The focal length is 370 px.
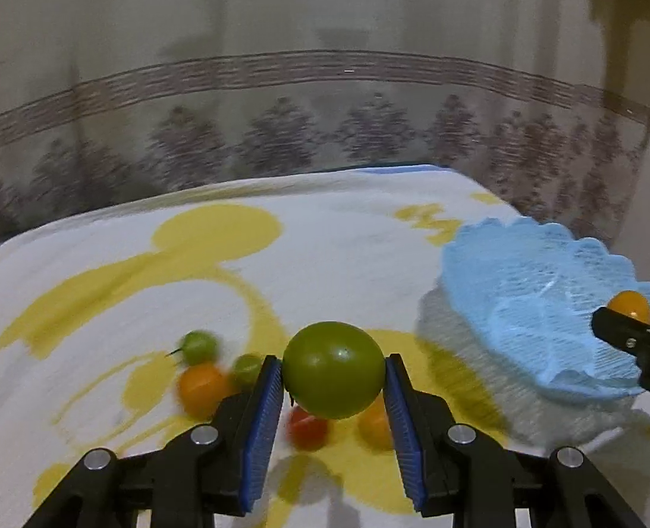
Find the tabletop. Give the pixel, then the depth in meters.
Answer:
(40,415), 0.200 meters

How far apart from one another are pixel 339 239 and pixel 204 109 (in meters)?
0.286

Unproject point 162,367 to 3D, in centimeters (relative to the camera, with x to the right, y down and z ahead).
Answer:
(-12.7, 8.0, 25.7)

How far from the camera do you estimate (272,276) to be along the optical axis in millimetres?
345

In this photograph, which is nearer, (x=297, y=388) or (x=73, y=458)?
(x=297, y=388)

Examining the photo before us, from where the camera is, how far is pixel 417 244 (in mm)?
373

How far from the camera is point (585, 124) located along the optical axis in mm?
695

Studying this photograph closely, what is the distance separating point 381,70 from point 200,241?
1.236 ft

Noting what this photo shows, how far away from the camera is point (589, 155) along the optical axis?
2.498ft

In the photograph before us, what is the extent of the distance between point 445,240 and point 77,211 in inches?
21.11

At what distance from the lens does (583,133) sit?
0.709 meters

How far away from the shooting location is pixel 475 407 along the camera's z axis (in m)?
0.228

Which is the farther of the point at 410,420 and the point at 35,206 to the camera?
the point at 35,206

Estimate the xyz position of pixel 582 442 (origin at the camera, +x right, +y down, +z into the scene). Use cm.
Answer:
(18.0, 12.4, 18.6)

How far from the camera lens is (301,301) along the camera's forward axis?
318mm

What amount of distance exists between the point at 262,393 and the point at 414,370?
0.627 feet

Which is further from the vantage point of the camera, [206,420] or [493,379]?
[493,379]

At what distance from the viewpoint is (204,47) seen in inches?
16.45
